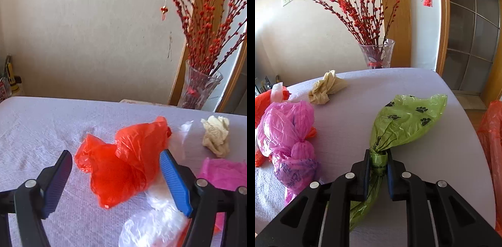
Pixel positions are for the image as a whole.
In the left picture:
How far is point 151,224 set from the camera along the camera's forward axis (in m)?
0.122

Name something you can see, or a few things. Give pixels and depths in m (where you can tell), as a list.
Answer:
- crumpled red plastic bag [122,164]: 0.127 m
- clear plastic bag [150,229]

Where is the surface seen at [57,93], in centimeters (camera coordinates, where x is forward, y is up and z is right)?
(89.6, 18.2, -41.1)

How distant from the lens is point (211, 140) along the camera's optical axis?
22.5 centimetres

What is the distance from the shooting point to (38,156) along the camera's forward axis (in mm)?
194

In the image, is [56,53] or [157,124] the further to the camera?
[56,53]

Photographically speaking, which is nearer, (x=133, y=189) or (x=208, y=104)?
(x=133, y=189)

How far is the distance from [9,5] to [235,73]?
138.1 cm

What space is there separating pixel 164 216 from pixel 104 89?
81.2 cm

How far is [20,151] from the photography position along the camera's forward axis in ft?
0.636

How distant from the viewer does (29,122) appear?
238 millimetres

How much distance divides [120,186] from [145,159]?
34 millimetres

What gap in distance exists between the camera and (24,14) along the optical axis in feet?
1.764

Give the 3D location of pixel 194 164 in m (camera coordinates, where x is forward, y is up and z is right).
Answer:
(0.213, -0.064, 0.108)

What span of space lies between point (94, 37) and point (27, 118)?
0.590 meters

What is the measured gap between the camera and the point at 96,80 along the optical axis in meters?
0.835

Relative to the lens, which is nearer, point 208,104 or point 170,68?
point 170,68

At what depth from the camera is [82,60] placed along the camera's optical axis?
749 mm
